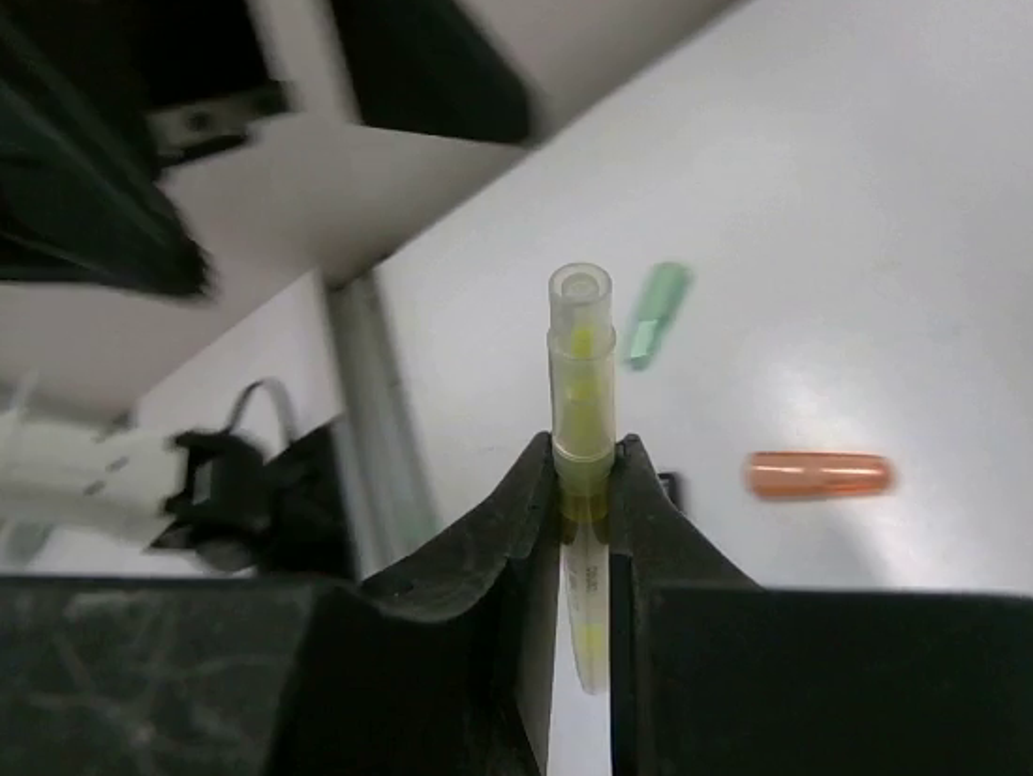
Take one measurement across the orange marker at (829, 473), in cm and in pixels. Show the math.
Real span ≈ 8.6 cm
Edge pixels: (746, 476), (891, 472)
Span in pixels = √((891 − 746)² + (476 − 472)²) = 145 px
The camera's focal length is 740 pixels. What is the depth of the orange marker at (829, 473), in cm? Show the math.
Distance from the camera = focal length × real span ÷ span in pixels = 740 × 8.6 ÷ 145 = 43.9 cm
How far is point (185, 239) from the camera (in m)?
0.121
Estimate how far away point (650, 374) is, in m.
0.540
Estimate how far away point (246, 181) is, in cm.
66.8
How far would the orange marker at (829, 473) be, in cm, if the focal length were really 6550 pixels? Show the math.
Distance from the camera = focal length × real span ÷ span in pixels = 6550 × 8.6 ÷ 145 = 388.5 cm
